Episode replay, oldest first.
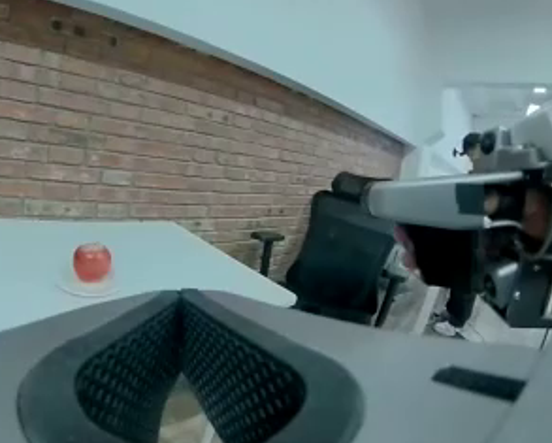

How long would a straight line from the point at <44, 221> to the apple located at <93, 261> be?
16.3 inches
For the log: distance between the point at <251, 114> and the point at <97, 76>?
27.4 inches
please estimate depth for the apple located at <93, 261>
18.4 inches
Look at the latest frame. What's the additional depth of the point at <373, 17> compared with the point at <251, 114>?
18.2 inches
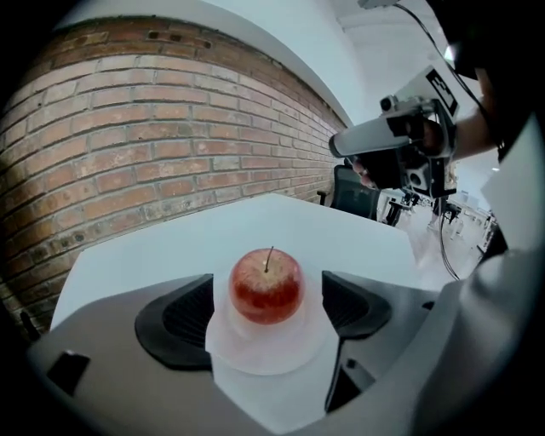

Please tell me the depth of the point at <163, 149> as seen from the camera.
10.8 inches
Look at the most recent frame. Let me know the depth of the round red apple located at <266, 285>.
4.0 inches
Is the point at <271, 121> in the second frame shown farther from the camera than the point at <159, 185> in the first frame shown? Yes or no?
no
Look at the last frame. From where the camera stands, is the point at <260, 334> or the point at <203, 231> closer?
the point at <260, 334>
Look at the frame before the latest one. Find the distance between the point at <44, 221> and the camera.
26.7 inches
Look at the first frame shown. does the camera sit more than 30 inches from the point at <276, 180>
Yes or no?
yes
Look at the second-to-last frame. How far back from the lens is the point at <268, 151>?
53.7 inches
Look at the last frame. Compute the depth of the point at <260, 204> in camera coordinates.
19.4 inches
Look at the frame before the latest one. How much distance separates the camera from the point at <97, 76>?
26.4 inches
